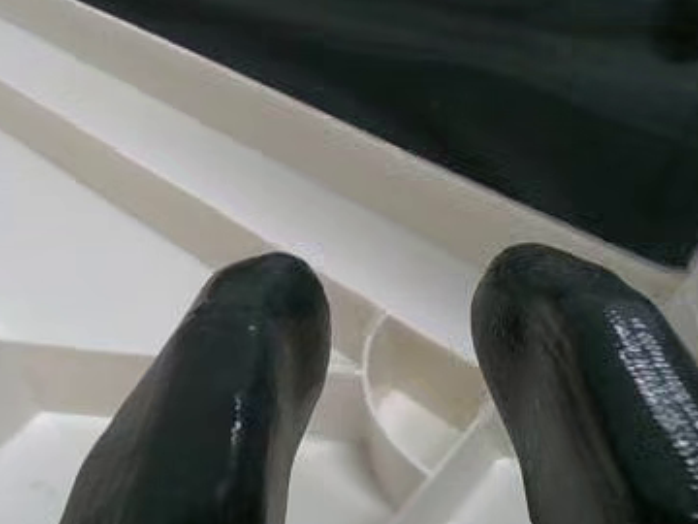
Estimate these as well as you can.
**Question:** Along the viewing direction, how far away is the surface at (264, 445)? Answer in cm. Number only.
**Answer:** 6.3

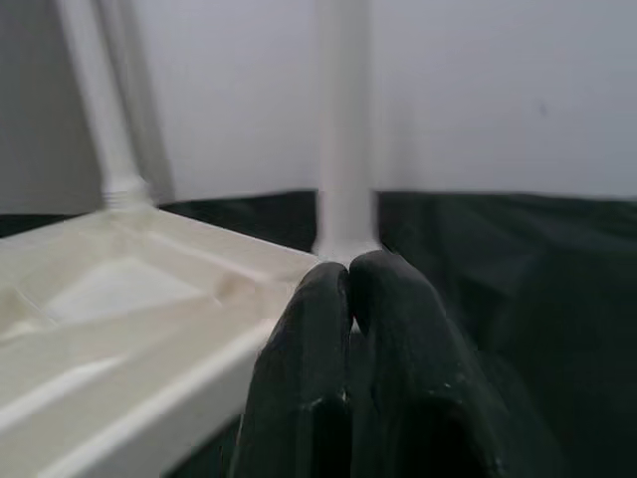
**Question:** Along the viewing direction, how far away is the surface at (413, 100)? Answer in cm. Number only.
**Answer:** 41.8

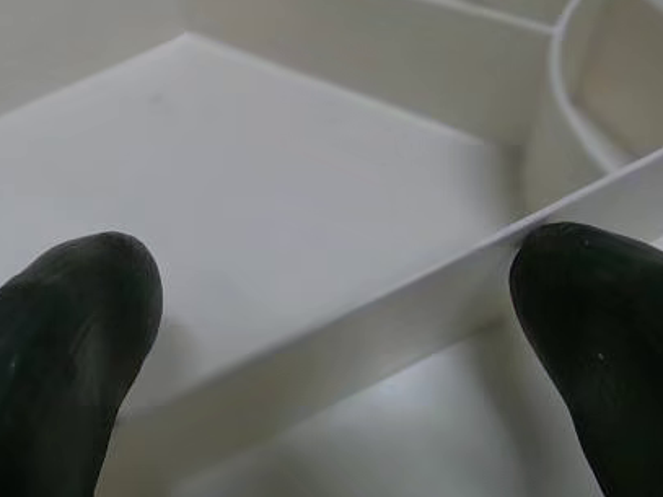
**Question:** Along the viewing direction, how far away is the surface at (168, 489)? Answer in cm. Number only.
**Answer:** 11.2

